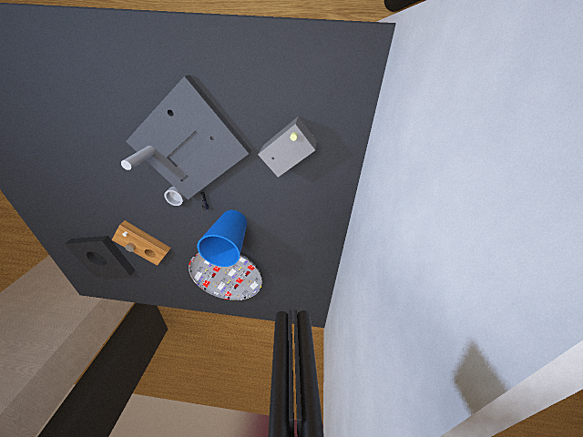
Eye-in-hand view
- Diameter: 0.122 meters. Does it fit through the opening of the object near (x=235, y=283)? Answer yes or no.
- yes
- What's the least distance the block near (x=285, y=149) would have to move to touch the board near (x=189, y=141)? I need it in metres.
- 0.024 meters
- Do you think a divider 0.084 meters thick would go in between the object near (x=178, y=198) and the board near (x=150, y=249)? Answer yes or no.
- yes
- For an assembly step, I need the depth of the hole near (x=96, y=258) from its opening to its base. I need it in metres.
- 0.016 meters
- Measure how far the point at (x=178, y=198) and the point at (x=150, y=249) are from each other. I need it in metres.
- 0.169 meters
